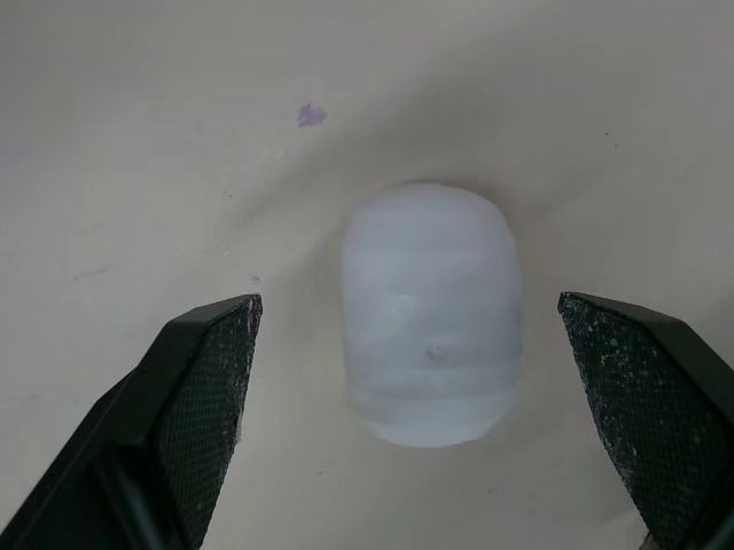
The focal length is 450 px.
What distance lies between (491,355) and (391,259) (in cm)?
2.8

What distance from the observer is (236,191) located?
11.5 cm

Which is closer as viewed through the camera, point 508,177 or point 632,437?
point 632,437

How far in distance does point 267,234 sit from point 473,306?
5.7 centimetres

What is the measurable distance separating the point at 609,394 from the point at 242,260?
9.0 centimetres

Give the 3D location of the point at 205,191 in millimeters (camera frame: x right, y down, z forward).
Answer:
(-42, -22, 116)

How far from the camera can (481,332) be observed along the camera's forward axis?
0.090 metres

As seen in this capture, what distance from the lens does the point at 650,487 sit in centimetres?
7.0

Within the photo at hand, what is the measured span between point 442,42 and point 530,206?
0.044 meters

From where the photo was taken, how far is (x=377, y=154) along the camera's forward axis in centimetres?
11.0

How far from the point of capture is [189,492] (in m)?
0.064

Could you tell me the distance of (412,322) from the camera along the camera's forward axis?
89 mm

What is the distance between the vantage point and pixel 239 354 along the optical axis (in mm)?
87

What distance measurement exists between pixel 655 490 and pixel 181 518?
0.071 meters

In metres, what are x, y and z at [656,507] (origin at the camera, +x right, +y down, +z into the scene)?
(0.044, 0.036, 0.068)

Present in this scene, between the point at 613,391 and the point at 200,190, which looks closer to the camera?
the point at 613,391

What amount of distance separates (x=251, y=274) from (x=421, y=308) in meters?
0.052

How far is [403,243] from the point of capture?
9.2 cm

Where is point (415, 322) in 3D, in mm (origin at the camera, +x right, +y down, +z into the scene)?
(9, 9, 89)

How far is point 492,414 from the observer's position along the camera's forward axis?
0.303ft

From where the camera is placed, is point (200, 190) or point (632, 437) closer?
point (632, 437)
